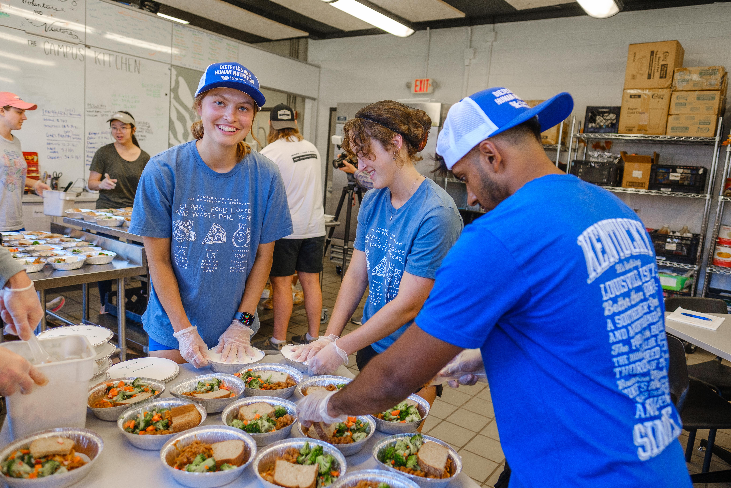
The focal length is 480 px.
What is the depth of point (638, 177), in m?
4.672
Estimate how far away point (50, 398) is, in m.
1.053
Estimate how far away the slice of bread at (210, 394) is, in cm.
130.8
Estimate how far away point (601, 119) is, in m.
4.863
